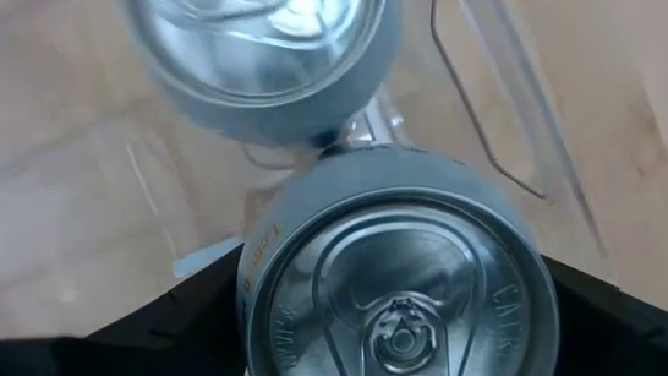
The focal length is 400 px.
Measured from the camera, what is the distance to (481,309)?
68 millimetres

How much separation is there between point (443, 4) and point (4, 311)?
283 mm

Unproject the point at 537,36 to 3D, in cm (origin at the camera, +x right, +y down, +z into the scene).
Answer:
(10.8, -8.0, 20.5)

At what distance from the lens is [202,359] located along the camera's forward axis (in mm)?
69

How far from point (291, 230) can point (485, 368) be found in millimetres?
42

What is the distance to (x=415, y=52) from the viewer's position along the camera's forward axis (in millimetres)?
206

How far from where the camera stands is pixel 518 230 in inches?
2.61

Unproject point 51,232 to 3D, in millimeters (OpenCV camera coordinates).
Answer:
(-148, 23, 211)

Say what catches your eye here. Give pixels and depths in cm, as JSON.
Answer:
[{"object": "silver-topped can", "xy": [397, 295], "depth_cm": 6.6}]

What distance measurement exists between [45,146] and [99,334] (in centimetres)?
19.2

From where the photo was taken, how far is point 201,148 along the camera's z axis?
20.9 centimetres

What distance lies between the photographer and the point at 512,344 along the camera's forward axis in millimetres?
69

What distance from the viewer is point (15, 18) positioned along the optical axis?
0.674 feet

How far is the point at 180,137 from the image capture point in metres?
0.21

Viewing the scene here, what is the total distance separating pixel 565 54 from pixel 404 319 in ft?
0.66

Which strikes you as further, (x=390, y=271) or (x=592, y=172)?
(x=592, y=172)

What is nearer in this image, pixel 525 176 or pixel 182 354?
pixel 182 354
